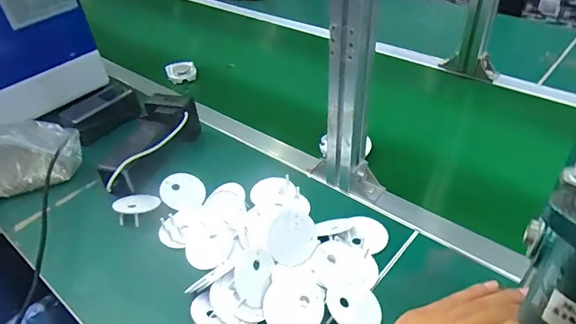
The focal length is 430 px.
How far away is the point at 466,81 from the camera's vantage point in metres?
0.877

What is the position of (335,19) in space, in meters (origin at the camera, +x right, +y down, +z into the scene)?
(0.052, -0.156, 0.470)

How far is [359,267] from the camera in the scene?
1.617 ft

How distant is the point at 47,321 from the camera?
0.659 meters

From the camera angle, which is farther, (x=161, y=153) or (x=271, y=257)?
(x=161, y=153)

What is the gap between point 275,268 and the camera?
1.567 ft

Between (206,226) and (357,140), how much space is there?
223 millimetres

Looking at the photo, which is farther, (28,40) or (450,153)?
(450,153)

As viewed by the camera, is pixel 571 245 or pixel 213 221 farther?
pixel 213 221

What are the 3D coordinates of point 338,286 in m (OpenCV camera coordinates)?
(0.055, 0.134, 0.464)

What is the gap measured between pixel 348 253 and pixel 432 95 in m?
0.513

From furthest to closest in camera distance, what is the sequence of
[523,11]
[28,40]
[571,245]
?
[523,11] → [28,40] → [571,245]

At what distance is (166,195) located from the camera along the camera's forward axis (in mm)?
585

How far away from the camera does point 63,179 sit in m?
0.625

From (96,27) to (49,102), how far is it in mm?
1071

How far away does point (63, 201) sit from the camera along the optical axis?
0.616 metres

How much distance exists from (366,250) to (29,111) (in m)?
0.639

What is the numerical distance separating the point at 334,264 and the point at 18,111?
2.006 ft

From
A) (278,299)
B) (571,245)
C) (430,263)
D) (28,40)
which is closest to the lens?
(571,245)

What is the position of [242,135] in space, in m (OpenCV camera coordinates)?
(-0.078, -0.045, 0.732)

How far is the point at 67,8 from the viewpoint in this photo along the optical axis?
699 millimetres

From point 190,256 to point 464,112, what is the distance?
670 millimetres

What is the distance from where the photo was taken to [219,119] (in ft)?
2.362
